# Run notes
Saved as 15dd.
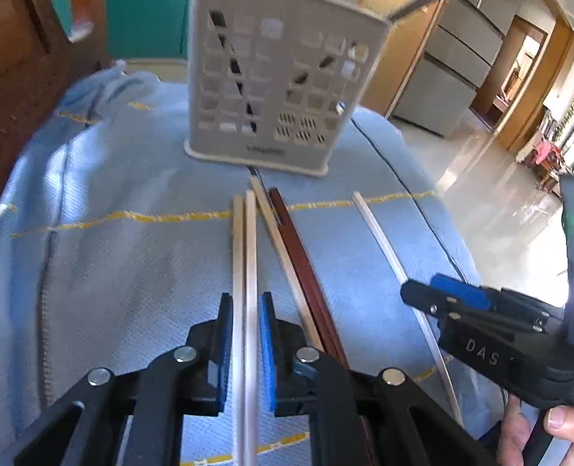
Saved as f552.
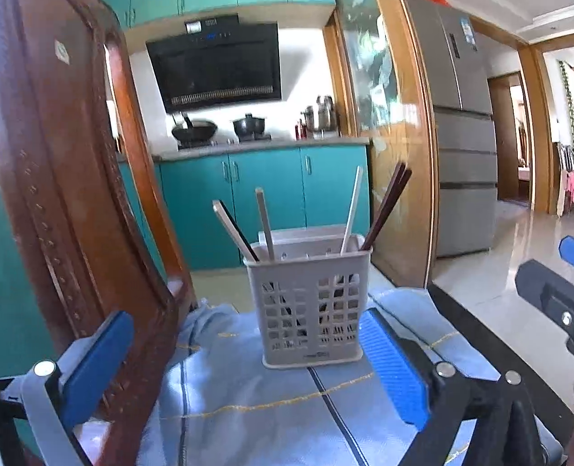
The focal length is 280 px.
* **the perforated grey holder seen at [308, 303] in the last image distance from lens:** 31.6cm
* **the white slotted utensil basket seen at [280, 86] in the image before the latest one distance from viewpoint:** 18.6cm
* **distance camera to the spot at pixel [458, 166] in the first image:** 166.5cm
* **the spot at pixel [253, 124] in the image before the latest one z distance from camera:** 21.2cm
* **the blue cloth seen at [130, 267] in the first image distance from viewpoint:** 15.0cm
